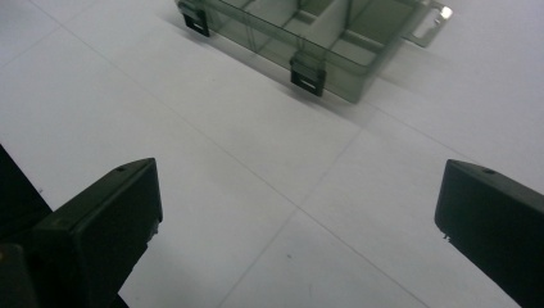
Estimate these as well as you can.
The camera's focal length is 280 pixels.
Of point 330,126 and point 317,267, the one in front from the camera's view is point 317,267.
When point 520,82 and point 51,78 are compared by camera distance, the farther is point 51,78.
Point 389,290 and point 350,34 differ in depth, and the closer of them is point 389,290.
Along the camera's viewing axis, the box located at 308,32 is 187 millimeters out.
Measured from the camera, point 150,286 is 167 millimeters away.
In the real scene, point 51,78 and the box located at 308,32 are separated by 234 millimeters, point to point.
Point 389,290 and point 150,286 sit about 138 millimeters from each other.
